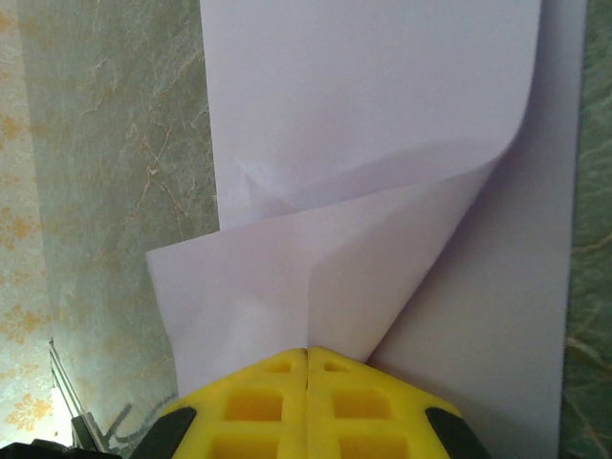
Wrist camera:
Question: Distance, the point at (56, 431) to the flat sheet at pixel (363, 86)?
Answer: Best guess: 74.0 cm.

Question: Find the distance between the point at (379, 277) and the camera.
Answer: Close to 7.6 cm.

Question: Is it more than 4 cm from the camera to the flat sheet at pixel (363, 86)?
Answer: yes

Question: So which is further, the point at (170, 97) or the point at (149, 212)?
Answer: It would be the point at (149, 212).

Question: Please tell me the depth of the point at (297, 107) as seen from the camera.
Answer: Depth: 9.2 cm.

